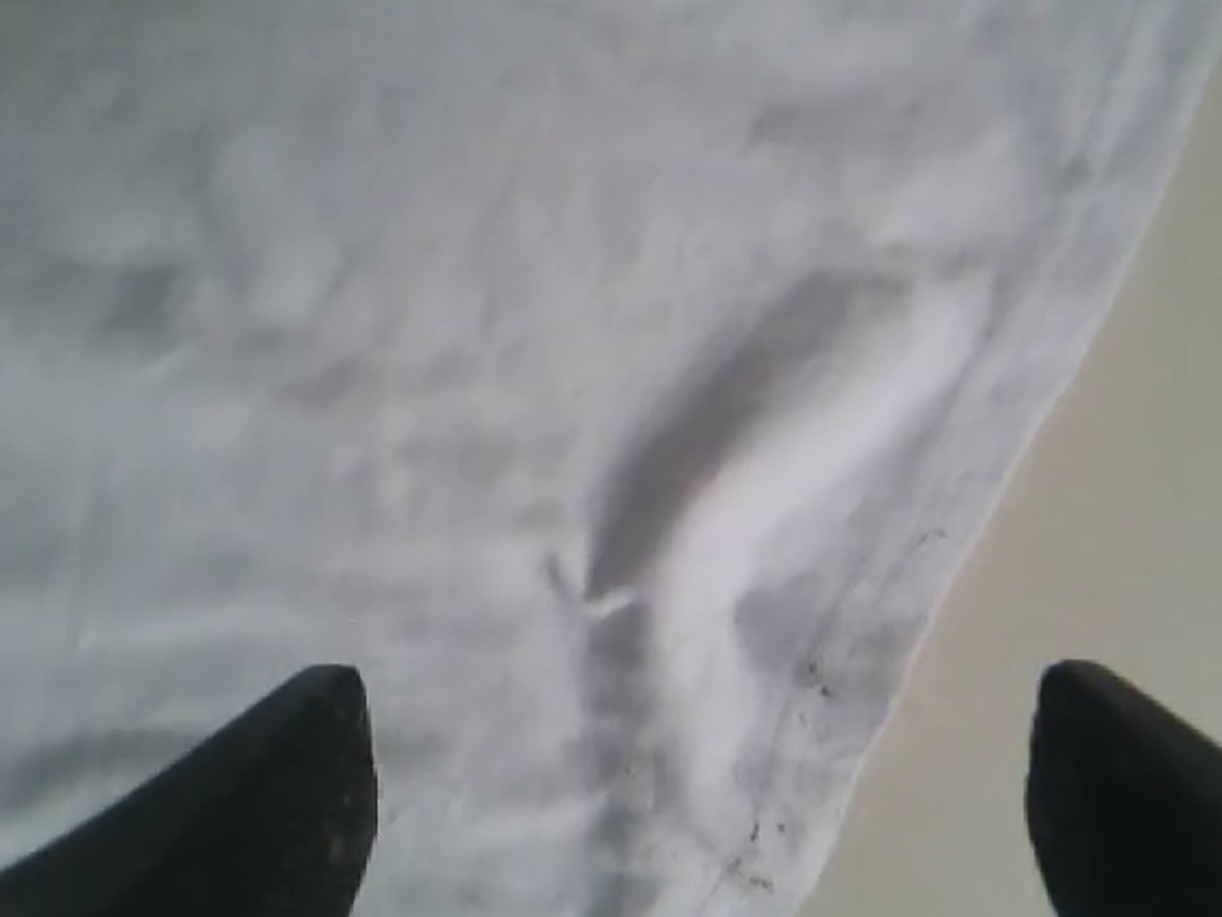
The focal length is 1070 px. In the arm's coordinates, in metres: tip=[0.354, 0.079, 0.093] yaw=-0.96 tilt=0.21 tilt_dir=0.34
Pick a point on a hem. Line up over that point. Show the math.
Hem: pixel (972, 474)
Going straight down, the gripper lands at: (663, 521)
Offset right in the picture ≈ 0.067 m
Offset up in the picture ≈ 0.010 m
Picture right, in the arm's axes = (cos(yaw), sin(yaw)) = (cos(-0.96), sin(-0.96)) = (0.574, -0.819)
Picture up, in the arm's axes = (-sin(yaw), cos(yaw)) = (0.819, 0.574)
Move = offset right · picture right + offset up · picture up = 0.067 · (0.574, -0.819) + 0.010 · (0.819, 0.574) = (0.047, -0.049) m
Goal = tip + move = (0.354, 0.079) + (0.047, -0.049) = (0.401, 0.030) m
Length of the move = √(0.047² + (-0.049)²) = 0.068 m
Already lined up (within 0.02 m)? 0.068 ≥ 0.02, so no
